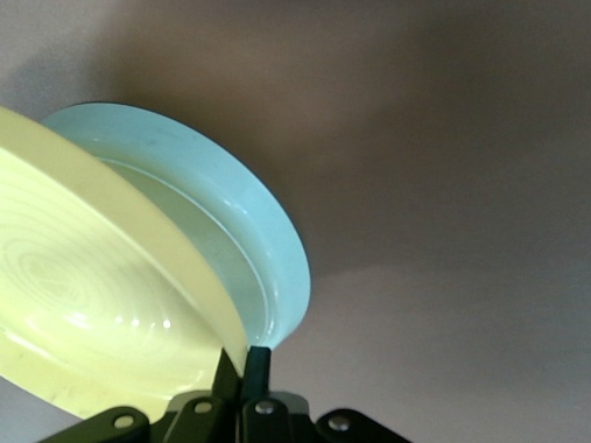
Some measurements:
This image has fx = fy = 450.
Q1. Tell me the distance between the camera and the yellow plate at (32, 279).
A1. 18.1 cm.

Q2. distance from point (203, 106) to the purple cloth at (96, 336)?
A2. No purple cloth visible.

